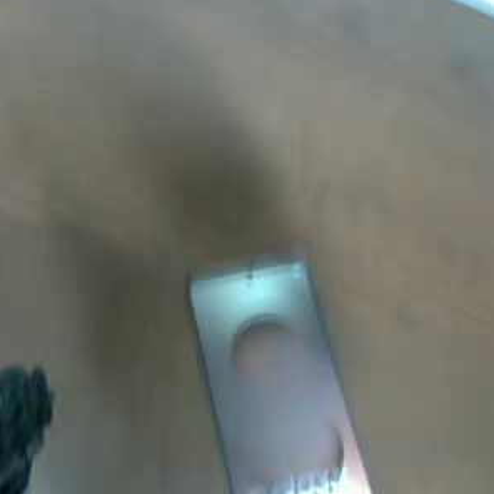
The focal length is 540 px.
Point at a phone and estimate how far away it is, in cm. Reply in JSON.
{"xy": [284, 429], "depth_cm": 29.5}
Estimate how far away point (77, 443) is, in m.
0.267
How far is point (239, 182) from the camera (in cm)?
36.1
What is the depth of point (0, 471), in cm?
8.6
